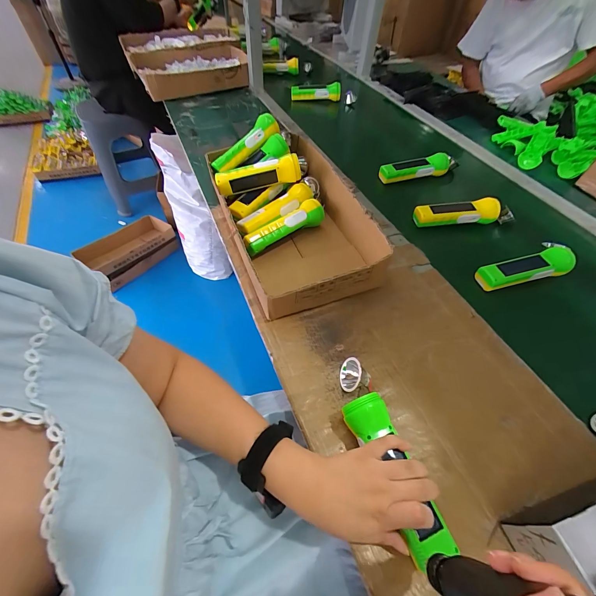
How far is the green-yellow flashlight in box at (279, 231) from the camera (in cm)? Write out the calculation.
Edges: (247, 250), (323, 207)
Physical size ≈ 16.3 cm
Apparent size = √((323 - 247)² + (250 - 207)²) = 87 px
Focal length ≈ 290 px
Distance from the camera = focal length · physical size / apparent size = 290 · 16.3 / 87 = 54.3 cm
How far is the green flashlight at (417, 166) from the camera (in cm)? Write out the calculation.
Edges: (379, 178), (455, 161)
Physical size ≈ 19.4 cm
Apparent size = √((455 - 379)² + (178 - 161)²) = 78 px
Distance from the camera = focal length · physical size / apparent size = 290 · 19.4 / 78 = 72.1 cm
